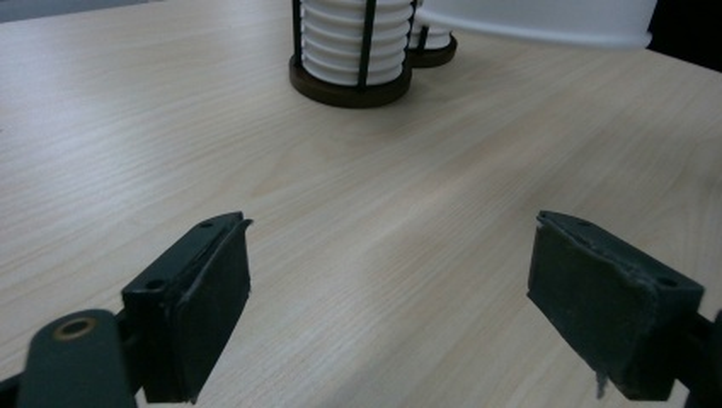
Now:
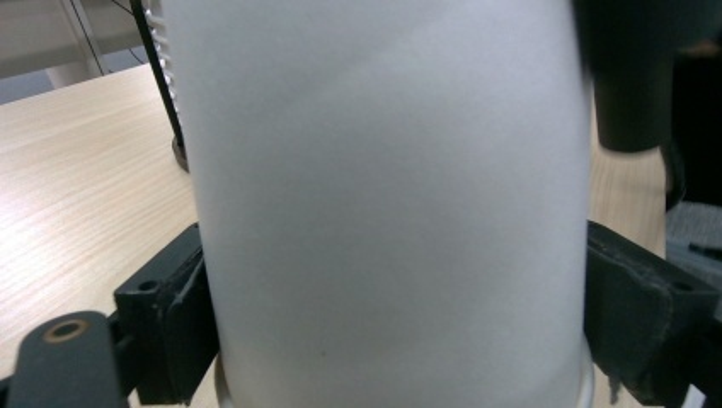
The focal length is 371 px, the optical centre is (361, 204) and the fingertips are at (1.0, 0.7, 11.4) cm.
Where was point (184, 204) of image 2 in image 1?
[294, 123]
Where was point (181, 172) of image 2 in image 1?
[294, 92]
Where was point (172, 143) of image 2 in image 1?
[289, 62]
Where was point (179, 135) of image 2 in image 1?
[298, 54]
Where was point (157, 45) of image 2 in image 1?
out of view
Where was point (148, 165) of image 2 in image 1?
[261, 82]
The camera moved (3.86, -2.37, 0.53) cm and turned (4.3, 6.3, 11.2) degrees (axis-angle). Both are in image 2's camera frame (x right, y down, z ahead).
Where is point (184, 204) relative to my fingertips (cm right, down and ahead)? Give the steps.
Same point in image 1: (294, 123)
Lens distortion: small
With the camera's turn undone = (294, 123) rotated by (-4.3, -6.3, -11.2) degrees = (240, 168)
Parallax in x = 240 − 184 = 56 px
Pixels from centre = 240 − 361 = -121 px
Depth = (focal length × move right − pixels from centre × move ahead) / parallax = (371 × 3.86 − (-121) × 0.53) / 56 = (1432.06 − (-64.13)) / 56 = 1496.19 / 56 = 26.7 cm
Right of the camera = (x − centre x) × depth / focal length = (184 − 361) × 26.7 / 371 = -12.7 cm
Down from the camera = (y − centre y) × depth / focal length = (204 − 204) × 26.7 / 371 = 0.0 cm
From the fingertips = (right, down, depth) − fingertips = (-12.7, 0.0, 26.7) − (1.0, 0.7, 11.4) = (-13.7, -0.7, 15.3) cm
Is that point where the fingertips would close? no
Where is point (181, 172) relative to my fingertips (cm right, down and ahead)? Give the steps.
Same point in image 1: (294, 92)
Lens distortion: small
With the camera's turn undone = (294, 92) rotated by (-4.3, -6.3, -11.2) degrees = (234, 138)
Parallax in x = 234 − 181 = 53 px
Pixels from centre = 234 − 361 = -127 px
Depth = (focal length × move right − pixels from centre × move ahead) / parallax = (371 × 3.86 − (-127) × 0.53) / 53 = (1432.06 − (-67.31)) / 53 = 1499.37 / 53 = 28.3 cm
Right of the camera = (x − centre x) × depth / focal length = (181 − 361) × 28.3 / 371 = -13.7 cm
Down from the camera = (y − centre y) × depth / focal length = (172 − 204) × 28.3 / 371 = -2.4 cm
From the fingertips = (right, down, depth) − fingertips = (-13.7, -2.4, 28.3) − (1.0, 0.7, 11.4) = (-14.7, -3.1, 16.9) cm
Is that point where the fingertips would close? no
